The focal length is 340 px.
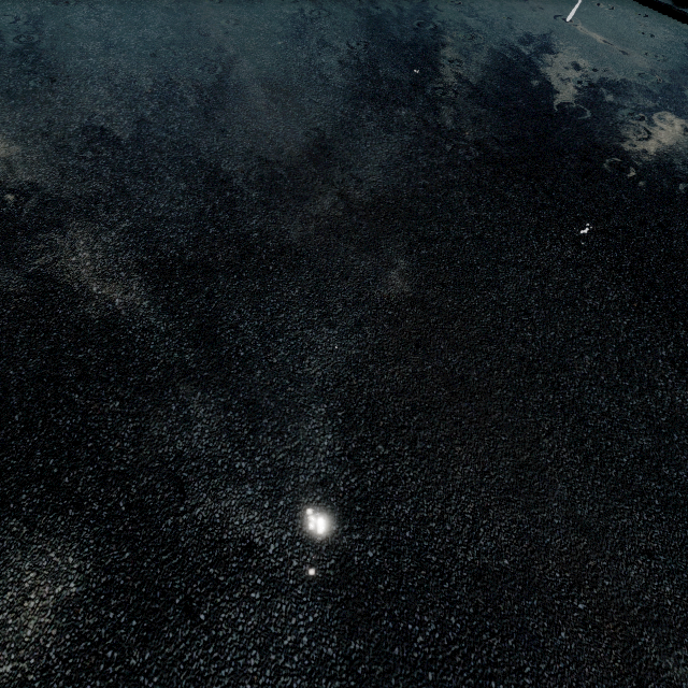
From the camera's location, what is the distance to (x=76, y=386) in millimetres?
1338

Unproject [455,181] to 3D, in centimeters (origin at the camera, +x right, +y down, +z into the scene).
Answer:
(70, -103, 217)

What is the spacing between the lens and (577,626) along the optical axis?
3.45 feet

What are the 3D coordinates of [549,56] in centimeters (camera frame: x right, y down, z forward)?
(196, -274, 328)

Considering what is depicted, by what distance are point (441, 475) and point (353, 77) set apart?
308cm

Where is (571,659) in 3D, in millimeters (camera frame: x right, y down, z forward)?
(668, 927, 1011)

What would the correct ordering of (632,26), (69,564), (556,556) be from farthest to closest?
(632,26) > (556,556) > (69,564)

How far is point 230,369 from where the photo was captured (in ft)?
4.65

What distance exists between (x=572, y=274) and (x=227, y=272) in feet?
5.84

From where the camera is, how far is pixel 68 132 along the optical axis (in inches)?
85.7

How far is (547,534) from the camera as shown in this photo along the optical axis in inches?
46.3

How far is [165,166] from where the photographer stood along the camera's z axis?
6.78 feet

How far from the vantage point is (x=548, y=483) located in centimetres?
126

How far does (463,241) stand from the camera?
189 cm

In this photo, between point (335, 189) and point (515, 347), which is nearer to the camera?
point (515, 347)

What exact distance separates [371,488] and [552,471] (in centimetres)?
68

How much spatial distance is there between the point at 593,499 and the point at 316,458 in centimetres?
101

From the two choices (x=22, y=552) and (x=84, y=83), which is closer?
(x=22, y=552)

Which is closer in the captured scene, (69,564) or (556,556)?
(69,564)

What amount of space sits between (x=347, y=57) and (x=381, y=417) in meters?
3.23

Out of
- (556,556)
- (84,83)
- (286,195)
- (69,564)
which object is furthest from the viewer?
(84,83)

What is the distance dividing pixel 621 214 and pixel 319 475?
2.36 metres

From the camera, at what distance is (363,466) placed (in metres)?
1.25
